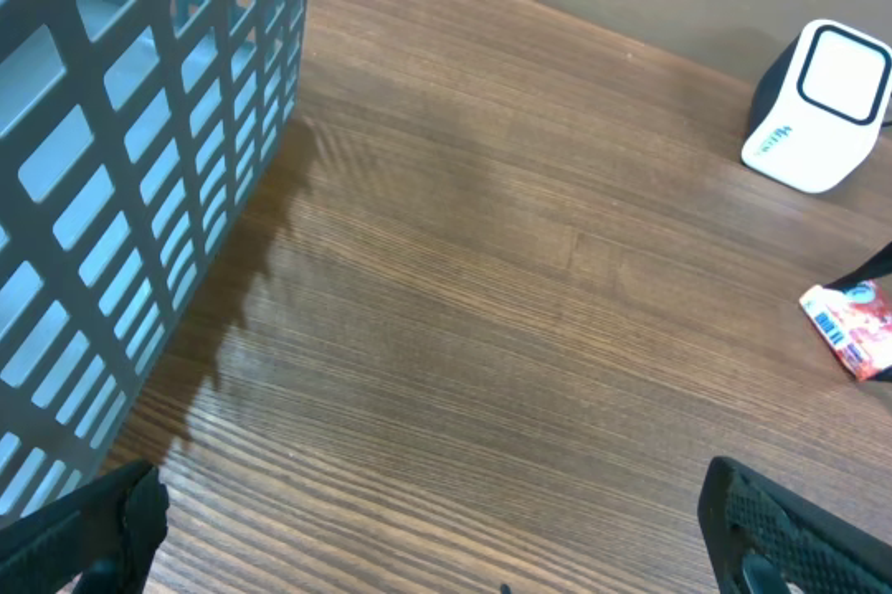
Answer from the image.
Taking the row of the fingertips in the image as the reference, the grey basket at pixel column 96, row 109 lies above it.
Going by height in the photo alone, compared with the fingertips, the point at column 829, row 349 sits higher.
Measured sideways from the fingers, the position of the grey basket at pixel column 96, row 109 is 89 mm left.
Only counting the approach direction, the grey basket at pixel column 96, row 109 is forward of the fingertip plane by 78 mm.
